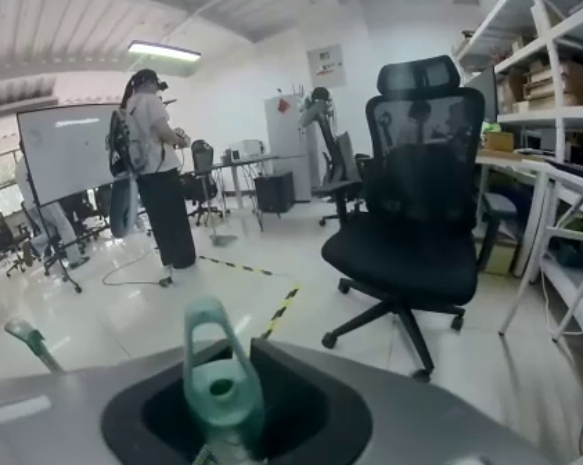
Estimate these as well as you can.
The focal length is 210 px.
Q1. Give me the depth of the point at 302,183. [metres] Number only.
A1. 3.20

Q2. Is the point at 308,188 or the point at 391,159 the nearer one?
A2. point at 391,159

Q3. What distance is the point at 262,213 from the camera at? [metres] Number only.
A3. 2.96

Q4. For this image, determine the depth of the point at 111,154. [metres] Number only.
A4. 1.08

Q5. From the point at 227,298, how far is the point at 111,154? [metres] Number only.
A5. 1.31

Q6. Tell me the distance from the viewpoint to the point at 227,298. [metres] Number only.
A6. 1.23

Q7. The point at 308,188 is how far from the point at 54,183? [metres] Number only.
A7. 3.17

